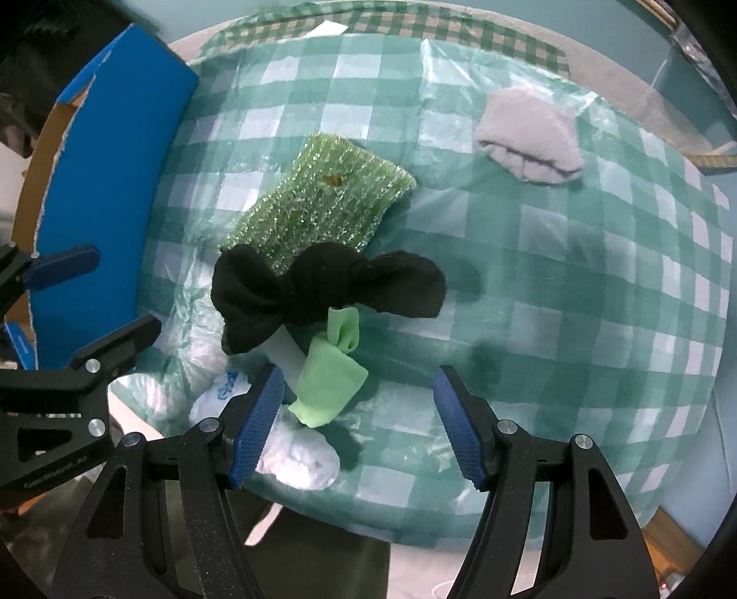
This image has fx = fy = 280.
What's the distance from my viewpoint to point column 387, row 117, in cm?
16.4 centimetres

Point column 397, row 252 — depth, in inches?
4.5 inches

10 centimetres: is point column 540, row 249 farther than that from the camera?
yes

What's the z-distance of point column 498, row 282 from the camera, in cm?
15.1 centimetres

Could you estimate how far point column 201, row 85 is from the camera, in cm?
19.7 centimetres

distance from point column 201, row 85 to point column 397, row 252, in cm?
27.8 centimetres

